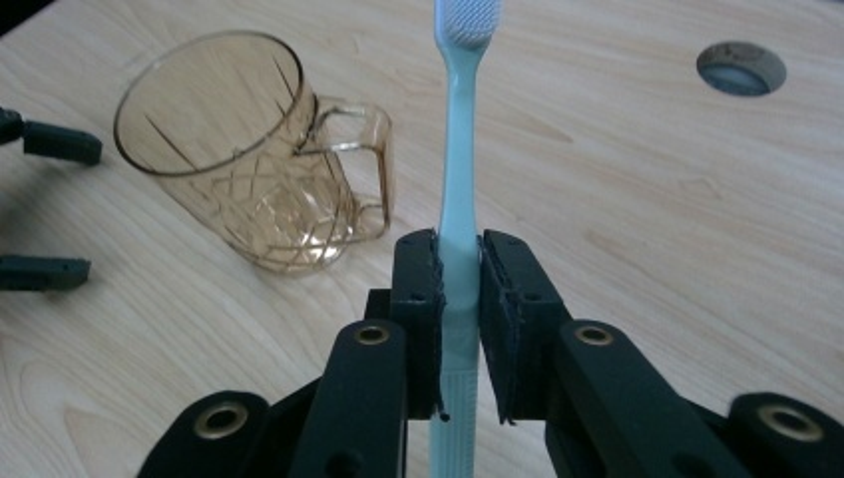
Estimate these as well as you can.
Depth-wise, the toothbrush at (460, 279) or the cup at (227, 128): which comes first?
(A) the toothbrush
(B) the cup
(A)
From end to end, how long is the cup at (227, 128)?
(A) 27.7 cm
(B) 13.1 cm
(B)
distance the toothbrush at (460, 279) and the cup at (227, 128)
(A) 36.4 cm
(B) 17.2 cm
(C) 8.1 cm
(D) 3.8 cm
(B)
